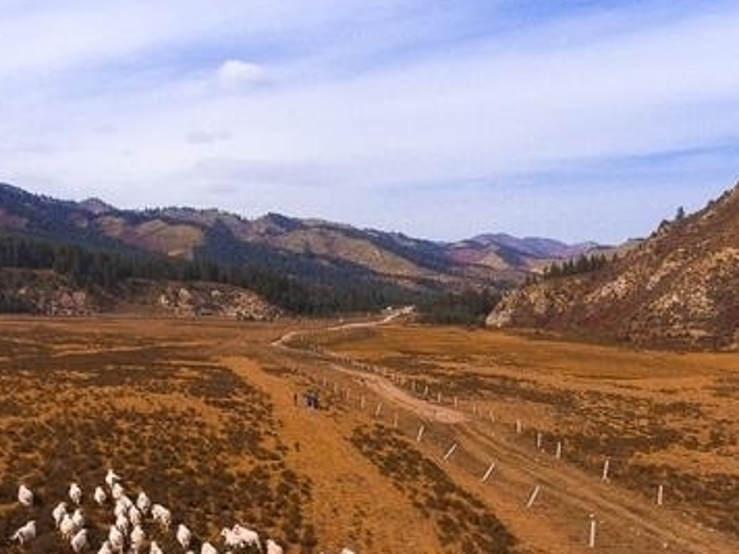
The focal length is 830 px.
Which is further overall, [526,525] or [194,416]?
[194,416]

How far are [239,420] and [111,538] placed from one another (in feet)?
74.4

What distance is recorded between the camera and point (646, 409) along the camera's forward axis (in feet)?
223

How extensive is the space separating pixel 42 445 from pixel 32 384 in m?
17.9

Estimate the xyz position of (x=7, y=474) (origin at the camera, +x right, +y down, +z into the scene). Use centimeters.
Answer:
(-1455, 794, 3307)

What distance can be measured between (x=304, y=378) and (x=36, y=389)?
27.8 meters

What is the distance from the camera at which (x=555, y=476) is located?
44.1 metres

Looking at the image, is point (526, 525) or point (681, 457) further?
point (681, 457)

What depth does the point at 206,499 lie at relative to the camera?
33494mm

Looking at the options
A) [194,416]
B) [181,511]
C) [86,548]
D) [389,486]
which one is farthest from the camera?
[194,416]

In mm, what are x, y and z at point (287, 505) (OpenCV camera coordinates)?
(-3395, 9468, 34010)

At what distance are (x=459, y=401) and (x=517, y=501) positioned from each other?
2892 centimetres

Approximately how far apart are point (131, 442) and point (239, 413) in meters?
11.3

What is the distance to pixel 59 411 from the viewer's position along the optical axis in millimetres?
45586

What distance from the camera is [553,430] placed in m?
56.8

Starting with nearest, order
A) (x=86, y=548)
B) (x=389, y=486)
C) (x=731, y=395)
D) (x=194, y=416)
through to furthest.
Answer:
(x=86, y=548)
(x=389, y=486)
(x=194, y=416)
(x=731, y=395)

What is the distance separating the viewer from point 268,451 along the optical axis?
42.1 meters

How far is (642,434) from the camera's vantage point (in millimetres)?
56743

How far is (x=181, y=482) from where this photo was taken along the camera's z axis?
35.4 m

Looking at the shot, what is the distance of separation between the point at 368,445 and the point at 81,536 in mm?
22044

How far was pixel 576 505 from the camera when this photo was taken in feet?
127

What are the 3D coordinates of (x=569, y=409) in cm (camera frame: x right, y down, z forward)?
(1595, 1064, 6602)
